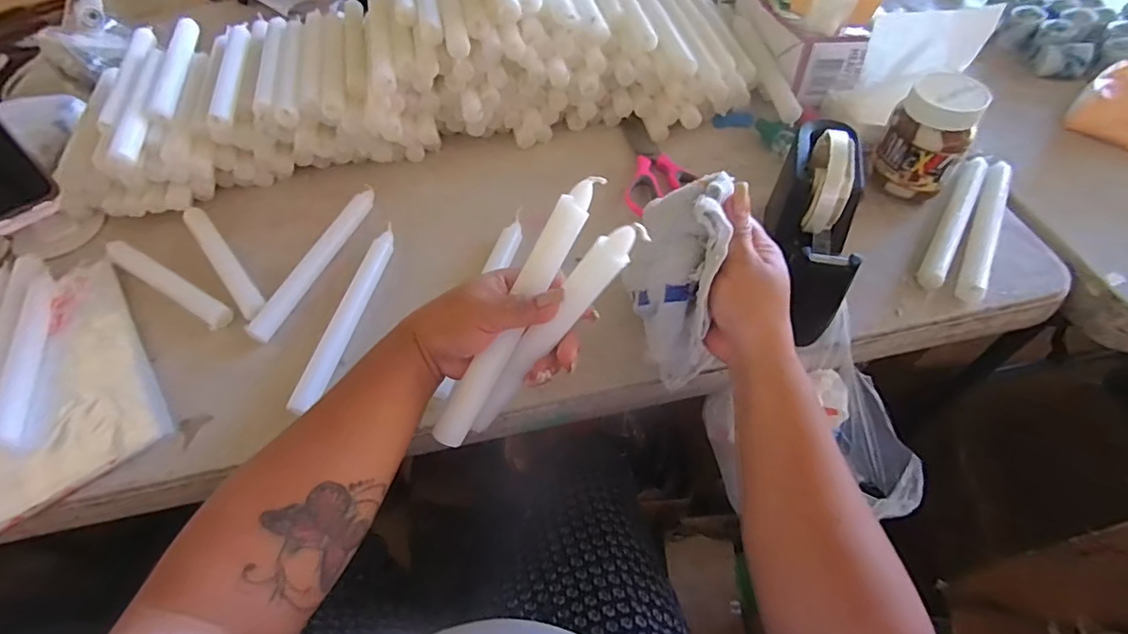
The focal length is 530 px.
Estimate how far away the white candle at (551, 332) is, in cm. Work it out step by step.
Endpoints: (643, 226), (472, 429)
Actual size ≈ 18.1 cm
Size in the image = sqrt((643 - 472)^2 + (429 - 226)^2) = 265 px
Depth = focal length * actual size / size in the image = 530 * 18.1 / 265 = 36.2 cm
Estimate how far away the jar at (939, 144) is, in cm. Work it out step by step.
Endpoints: (959, 72), (899, 198)
Actual size ≈ 13.6 cm
Size in the image = sqrt((959 - 899)^2 + (198 - 72)^2) = 140 px
Depth = focal length * actual size / size in the image = 530 * 13.6 / 140 = 51.5 cm
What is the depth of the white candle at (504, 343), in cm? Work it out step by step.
Endpoints: (591, 176), (443, 444)
Actual size ≈ 21.1 cm
Size in the image = sqrt((591 - 443)^2 + (444 - 176)^2) = 306 px
Depth = focal length * actual size / size in the image = 530 * 21.1 / 306 = 36.5 cm
